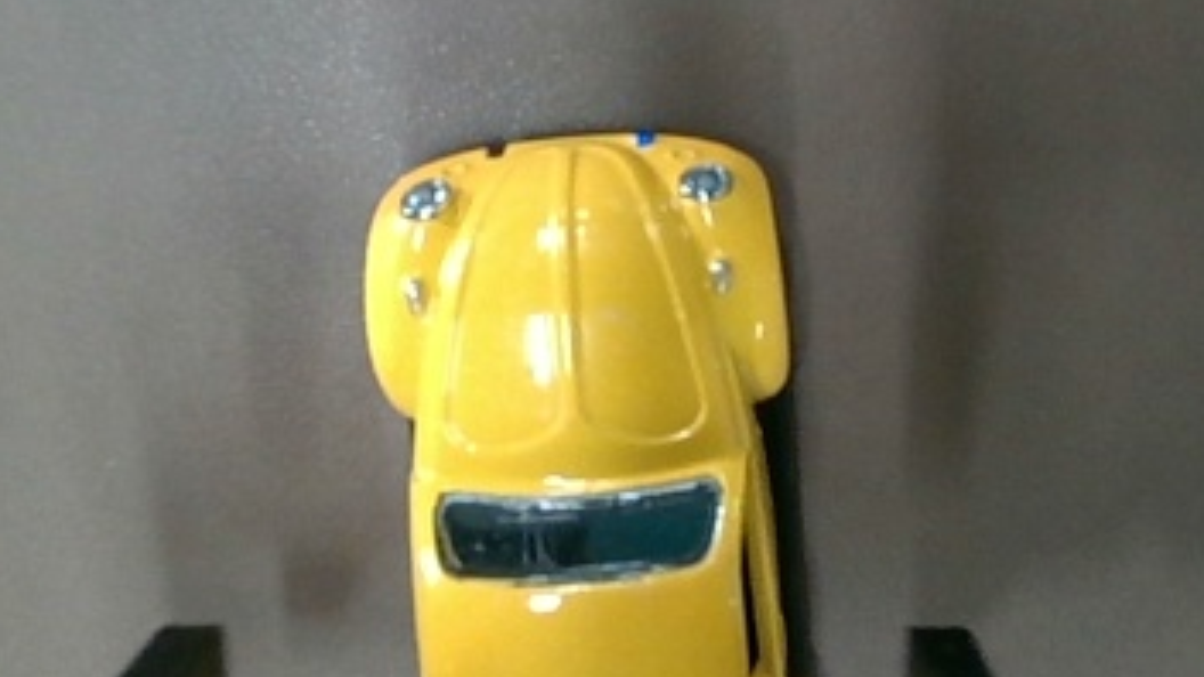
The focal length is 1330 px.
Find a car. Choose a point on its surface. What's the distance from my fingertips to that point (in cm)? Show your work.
Where the fingertips would meet: pixel (567, 666), depth ≈ 16.4 cm
Car: pixel (586, 541), depth ≈ 13.8 cm
Forward = object depth − fingertip depth = 13.8 − 16.4 = -2.6 cm
Right of the fingertips ≈ 0.4 cm
Down from the fingertips ≈ -2.3 cm
Distance = √(forward² + right² + down²) = √((-2.6)² + 0.4² + (-2.3)²) = 3.5 cm
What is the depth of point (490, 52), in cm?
15.7
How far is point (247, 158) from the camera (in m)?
0.160
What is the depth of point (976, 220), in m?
0.158
